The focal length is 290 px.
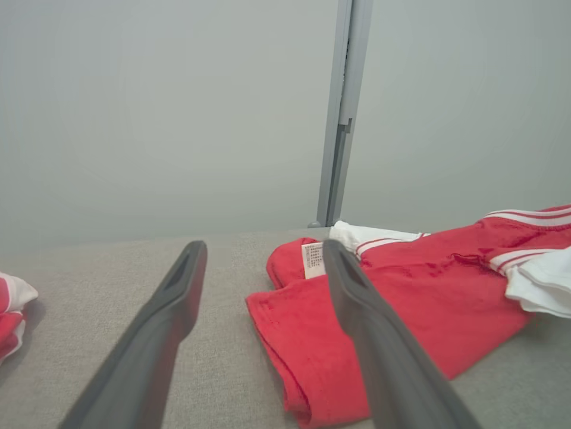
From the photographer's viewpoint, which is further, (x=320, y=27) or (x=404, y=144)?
(x=404, y=144)

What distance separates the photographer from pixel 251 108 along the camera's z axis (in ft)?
2.049

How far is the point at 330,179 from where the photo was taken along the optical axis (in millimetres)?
750

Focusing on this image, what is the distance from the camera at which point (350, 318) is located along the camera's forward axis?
0.267ft

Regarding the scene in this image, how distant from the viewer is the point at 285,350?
0.208 m

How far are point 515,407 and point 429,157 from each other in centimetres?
67.9

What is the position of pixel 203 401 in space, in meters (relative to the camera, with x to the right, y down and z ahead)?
(-0.055, 0.125, 0.195)

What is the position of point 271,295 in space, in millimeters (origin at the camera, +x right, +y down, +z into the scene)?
(-12, 69, 254)

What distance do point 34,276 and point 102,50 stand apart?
1.396 ft

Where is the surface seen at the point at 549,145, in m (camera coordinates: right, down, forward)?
(0.754, -0.197, 0.850)

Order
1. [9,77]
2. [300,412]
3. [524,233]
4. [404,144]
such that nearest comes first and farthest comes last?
[300,412], [524,233], [9,77], [404,144]

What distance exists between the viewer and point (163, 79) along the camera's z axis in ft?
1.826

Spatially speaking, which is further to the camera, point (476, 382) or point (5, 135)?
point (5, 135)

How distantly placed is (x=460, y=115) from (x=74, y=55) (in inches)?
34.04

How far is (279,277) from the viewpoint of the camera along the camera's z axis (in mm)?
287

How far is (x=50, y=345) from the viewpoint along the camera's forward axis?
0.224 m

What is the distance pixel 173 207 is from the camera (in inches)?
26.16

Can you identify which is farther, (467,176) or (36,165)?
(467,176)

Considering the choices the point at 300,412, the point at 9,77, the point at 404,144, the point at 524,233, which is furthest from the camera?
the point at 404,144

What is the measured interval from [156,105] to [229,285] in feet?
1.448

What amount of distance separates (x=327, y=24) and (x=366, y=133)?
0.257m

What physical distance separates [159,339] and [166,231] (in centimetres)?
66.5

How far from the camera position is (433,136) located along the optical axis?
762mm
